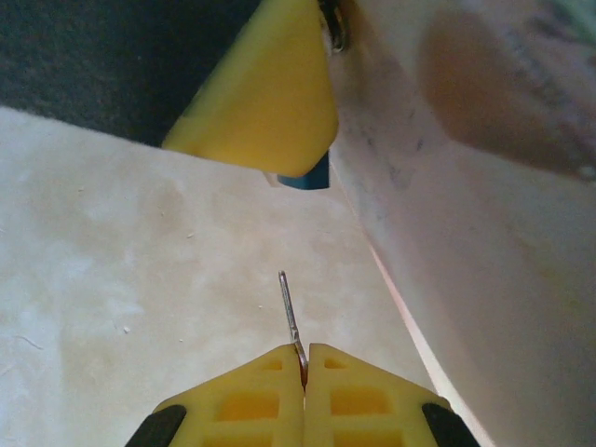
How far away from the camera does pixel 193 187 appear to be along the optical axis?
0.524ft

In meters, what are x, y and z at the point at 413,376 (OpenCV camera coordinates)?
(0.041, 0.053, 0.129)

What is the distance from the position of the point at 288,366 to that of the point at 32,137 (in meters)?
0.175

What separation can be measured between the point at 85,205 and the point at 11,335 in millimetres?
59

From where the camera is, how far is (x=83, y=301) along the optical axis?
0.483 ft

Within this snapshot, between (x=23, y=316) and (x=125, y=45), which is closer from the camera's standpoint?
(x=125, y=45)

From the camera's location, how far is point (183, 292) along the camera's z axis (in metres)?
0.145

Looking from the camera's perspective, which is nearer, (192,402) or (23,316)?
(192,402)

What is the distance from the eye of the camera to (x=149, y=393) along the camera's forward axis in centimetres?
13.4

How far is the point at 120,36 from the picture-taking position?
0.047 metres

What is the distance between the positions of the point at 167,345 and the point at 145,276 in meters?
0.030

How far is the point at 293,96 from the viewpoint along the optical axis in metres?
0.066

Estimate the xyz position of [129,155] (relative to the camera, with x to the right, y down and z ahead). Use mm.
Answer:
(-77, -33, 168)

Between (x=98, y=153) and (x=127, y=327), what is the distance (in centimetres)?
8.3

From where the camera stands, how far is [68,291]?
149mm

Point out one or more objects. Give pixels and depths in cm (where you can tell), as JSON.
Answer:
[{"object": "key", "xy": [291, 312]}, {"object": "padlock", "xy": [315, 175], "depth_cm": 8.8}]

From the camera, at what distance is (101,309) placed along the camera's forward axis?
145 mm

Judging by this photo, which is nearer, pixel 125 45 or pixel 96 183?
pixel 125 45
